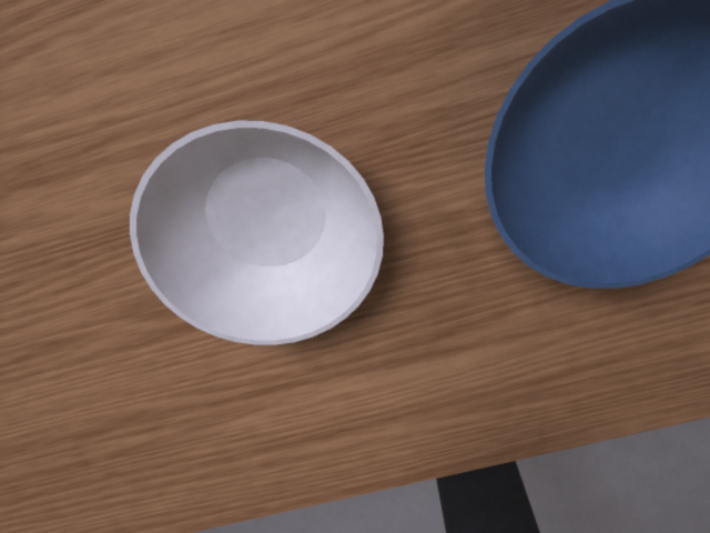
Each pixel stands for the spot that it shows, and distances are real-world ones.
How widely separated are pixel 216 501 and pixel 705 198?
36.6 cm

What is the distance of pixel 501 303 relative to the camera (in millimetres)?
335

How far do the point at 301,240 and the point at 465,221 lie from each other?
3.50 inches

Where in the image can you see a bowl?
(256,232)

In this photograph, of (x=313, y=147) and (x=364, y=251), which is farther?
(x=364, y=251)

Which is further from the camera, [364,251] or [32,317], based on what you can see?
[32,317]

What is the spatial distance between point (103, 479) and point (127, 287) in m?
0.164

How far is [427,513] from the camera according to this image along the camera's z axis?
1468 mm

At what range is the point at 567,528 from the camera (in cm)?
151.3

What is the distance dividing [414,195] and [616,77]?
0.110m

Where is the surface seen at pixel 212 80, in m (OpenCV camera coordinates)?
(-0.067, -0.087, 0.268)

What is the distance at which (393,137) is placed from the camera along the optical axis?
28.4 cm

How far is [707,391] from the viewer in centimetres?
37.4

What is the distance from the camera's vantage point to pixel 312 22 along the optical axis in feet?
0.841

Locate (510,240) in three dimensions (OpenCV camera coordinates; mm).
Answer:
(74, -12, 271)

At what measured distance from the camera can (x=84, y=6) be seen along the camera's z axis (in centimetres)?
25.1

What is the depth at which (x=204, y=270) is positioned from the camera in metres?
0.302

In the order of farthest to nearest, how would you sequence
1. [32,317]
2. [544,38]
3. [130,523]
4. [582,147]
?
1. [130,523]
2. [32,317]
3. [582,147]
4. [544,38]
